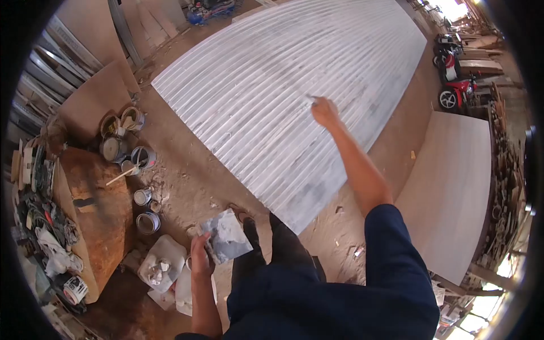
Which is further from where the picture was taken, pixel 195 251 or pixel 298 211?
pixel 298 211

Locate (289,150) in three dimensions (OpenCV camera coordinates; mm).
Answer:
(53, -62, 541)

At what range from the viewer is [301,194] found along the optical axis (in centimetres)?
55.9

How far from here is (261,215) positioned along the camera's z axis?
1413mm

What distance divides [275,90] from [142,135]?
1.162 m

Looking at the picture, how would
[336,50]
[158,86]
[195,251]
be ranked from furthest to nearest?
1. [336,50]
2. [158,86]
3. [195,251]

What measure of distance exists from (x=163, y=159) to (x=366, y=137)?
1.282m

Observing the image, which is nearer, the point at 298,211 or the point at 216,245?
the point at 216,245

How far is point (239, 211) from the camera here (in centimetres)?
123.7

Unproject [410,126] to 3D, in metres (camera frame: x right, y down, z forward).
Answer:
(1.950, -0.625, 1.815)

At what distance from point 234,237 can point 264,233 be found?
1.106 m

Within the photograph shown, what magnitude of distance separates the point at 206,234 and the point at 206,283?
0.443 feet

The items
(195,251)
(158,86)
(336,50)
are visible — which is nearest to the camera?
(195,251)

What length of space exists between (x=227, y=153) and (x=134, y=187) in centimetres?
101.1

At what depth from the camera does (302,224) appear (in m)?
0.570

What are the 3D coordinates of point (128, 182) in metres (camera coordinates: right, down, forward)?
(-1.051, 0.083, 0.946)

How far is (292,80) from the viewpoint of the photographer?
532mm

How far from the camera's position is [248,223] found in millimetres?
1132

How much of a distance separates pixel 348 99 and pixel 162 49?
4.884ft

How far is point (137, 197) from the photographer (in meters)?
0.956

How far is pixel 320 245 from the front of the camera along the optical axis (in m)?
1.439

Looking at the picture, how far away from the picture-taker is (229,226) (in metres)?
0.368
